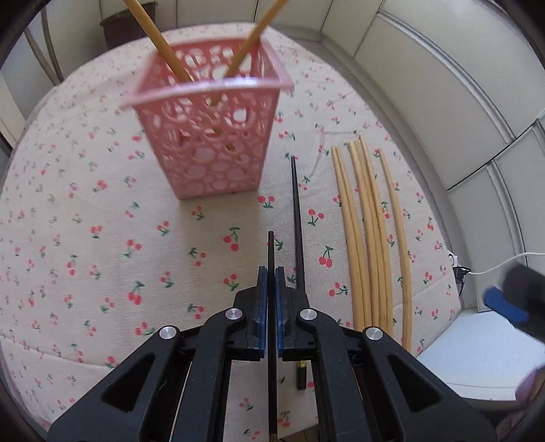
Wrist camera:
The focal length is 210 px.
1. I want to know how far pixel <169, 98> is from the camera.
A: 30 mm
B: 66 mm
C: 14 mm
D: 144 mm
B: 66 mm
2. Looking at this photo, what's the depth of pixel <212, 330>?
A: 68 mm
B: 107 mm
A: 68 mm
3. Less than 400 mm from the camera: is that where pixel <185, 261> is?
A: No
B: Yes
B: Yes
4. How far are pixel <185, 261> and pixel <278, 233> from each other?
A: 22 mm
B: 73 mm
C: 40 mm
B: 73 mm
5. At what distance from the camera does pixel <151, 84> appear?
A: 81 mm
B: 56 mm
A: 81 mm
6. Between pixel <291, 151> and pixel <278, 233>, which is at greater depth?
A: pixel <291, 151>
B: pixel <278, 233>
A: pixel <291, 151>
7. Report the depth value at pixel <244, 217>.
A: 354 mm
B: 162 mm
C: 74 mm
B: 162 mm
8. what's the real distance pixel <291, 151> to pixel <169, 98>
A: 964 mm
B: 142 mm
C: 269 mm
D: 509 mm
B: 142 mm
